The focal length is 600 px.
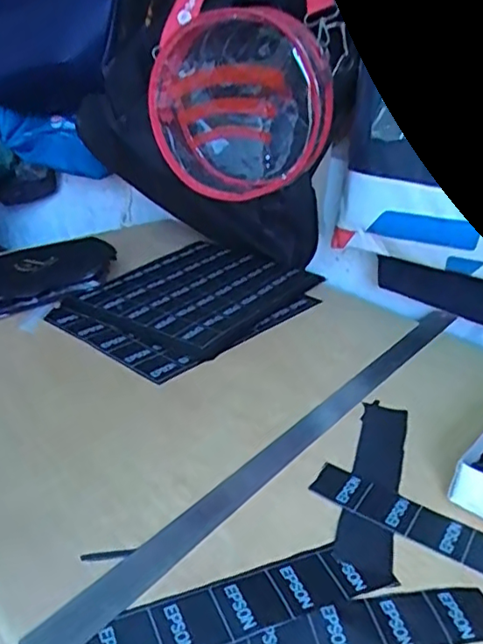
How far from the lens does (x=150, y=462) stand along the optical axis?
0.478 metres

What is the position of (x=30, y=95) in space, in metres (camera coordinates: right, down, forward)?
(-0.344, -0.368, 0.968)

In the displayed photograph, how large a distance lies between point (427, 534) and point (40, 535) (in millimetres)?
278

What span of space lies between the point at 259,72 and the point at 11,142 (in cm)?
60.6

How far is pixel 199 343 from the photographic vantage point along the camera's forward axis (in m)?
0.657

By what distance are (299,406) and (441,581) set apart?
210 millimetres

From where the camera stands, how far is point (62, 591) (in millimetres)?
375

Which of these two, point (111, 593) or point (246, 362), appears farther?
point (246, 362)

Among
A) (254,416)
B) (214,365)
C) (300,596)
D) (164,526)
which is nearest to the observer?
(300,596)

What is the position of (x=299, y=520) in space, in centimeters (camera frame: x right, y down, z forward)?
(4.3, 14.6, 44.3)

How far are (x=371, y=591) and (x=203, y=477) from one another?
15.0cm

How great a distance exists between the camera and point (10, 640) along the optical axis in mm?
343

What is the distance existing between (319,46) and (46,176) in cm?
79.1

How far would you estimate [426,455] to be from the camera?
51.4cm

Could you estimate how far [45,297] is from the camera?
71.4cm

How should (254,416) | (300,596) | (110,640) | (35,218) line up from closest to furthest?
(110,640)
(300,596)
(254,416)
(35,218)

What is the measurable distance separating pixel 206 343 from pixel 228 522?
0.836 ft

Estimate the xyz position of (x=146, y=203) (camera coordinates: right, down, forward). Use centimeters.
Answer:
(-18.3, -22.9, 115.2)

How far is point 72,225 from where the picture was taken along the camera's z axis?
4.244 ft

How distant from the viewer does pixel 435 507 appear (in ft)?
1.521

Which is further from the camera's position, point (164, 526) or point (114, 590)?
point (164, 526)

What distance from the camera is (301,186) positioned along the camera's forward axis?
763mm

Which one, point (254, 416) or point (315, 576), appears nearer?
point (315, 576)
